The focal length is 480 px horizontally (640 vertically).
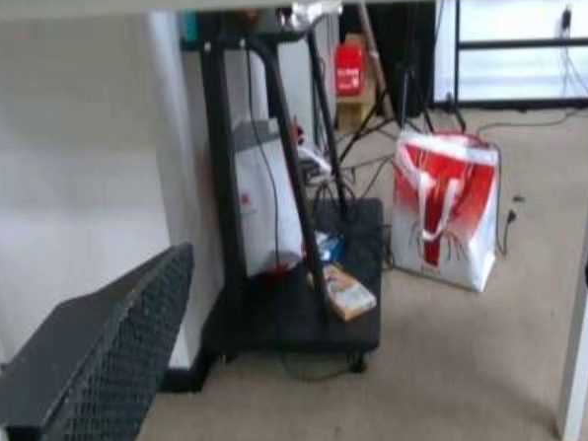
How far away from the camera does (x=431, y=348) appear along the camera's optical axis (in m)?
1.13

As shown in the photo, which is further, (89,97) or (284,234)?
(284,234)

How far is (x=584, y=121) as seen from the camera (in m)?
2.44

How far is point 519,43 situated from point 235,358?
80.31 inches

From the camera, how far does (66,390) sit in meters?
0.07

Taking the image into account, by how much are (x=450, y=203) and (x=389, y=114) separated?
1561mm

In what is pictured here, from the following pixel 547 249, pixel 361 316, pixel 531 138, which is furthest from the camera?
pixel 531 138

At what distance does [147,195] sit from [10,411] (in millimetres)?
944

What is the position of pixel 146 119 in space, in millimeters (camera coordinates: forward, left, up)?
(930, 273, 140)

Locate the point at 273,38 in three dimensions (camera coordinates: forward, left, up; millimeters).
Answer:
(995, 40, 277)

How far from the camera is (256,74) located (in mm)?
1359

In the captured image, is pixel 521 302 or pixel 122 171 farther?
pixel 521 302

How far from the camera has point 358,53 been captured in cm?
246.5

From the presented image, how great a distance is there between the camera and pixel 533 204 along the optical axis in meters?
1.70

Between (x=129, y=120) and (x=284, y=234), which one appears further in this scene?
(x=284, y=234)

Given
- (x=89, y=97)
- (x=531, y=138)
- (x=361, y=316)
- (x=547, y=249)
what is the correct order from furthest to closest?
1. (x=531, y=138)
2. (x=547, y=249)
3. (x=361, y=316)
4. (x=89, y=97)

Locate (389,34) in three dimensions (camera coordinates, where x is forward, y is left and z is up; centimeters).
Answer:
(269.8, -54.1, 79.3)

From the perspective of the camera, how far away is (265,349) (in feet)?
3.63

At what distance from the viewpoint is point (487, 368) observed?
3.464 feet

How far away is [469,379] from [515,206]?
33.33 inches

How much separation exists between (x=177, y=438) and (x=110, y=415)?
3.269 ft

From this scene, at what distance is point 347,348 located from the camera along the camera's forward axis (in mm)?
1065

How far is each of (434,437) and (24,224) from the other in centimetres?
89.7
